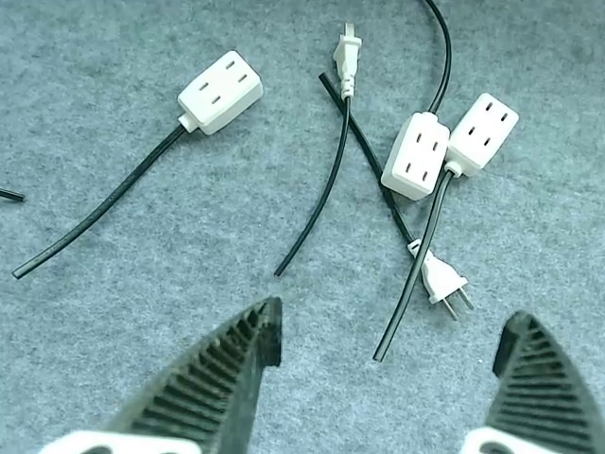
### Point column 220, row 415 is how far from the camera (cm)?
8.3 cm.

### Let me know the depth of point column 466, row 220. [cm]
27.6 cm.

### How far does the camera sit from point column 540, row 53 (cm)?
30.5 cm.

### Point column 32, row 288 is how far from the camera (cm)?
25.1 cm.

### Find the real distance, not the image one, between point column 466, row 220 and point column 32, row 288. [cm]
26.8 cm.

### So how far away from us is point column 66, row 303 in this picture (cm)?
25.1 cm.

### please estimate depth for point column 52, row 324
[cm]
24.8 cm.

